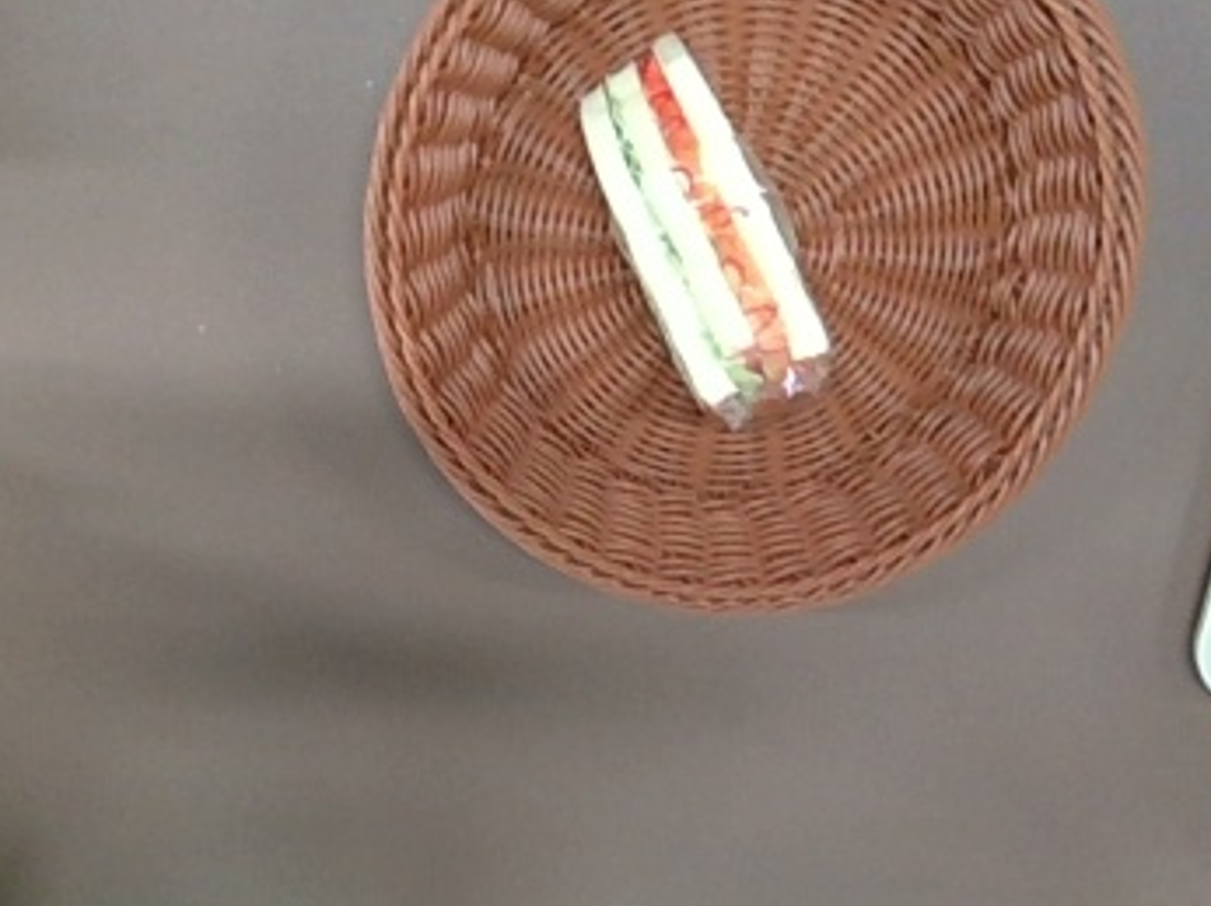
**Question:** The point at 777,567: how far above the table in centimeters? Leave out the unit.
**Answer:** 4.4

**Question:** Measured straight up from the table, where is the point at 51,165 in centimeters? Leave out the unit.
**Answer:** 0.0

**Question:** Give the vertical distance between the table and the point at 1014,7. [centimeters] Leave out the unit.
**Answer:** 4.2

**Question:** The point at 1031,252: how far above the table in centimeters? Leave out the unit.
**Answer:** 2.5

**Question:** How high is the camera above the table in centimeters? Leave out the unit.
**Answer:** 59.2

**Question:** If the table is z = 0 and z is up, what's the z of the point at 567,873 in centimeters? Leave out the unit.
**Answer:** 0.0

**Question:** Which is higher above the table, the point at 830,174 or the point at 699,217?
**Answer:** point at 699,217

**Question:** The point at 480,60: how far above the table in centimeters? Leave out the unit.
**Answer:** 3.7

